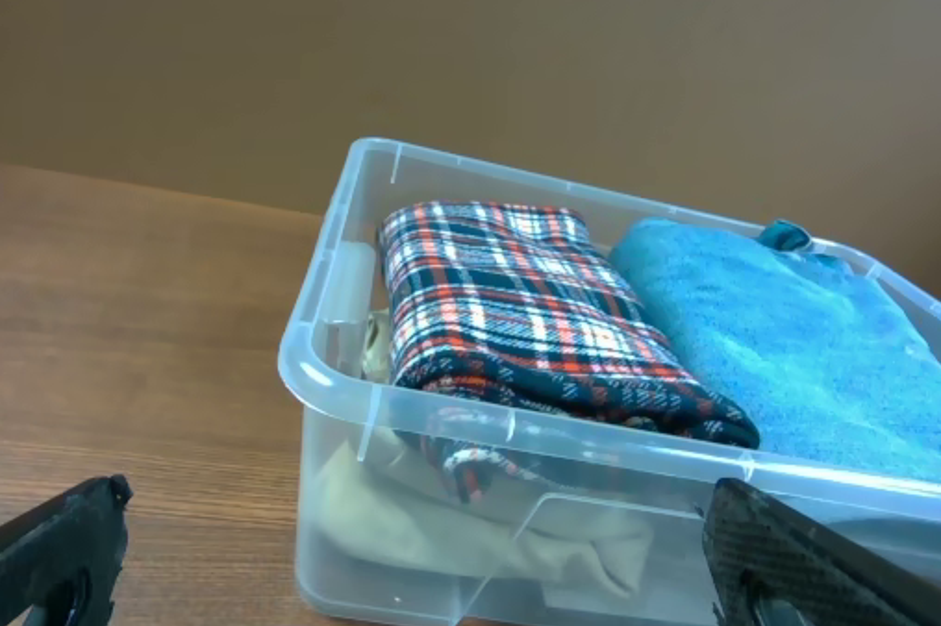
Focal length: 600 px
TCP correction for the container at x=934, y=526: Right 0.180 m, then down 0.092 m.
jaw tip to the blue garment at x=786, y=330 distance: 0.303 m.
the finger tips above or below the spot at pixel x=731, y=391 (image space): Below.
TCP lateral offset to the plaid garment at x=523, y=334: Right 0.044 m.
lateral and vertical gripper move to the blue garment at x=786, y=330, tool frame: Right 0.198 m, then down 0.087 m.
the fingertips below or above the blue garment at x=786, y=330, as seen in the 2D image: Below.
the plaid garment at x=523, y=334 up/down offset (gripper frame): Down 0.055 m.
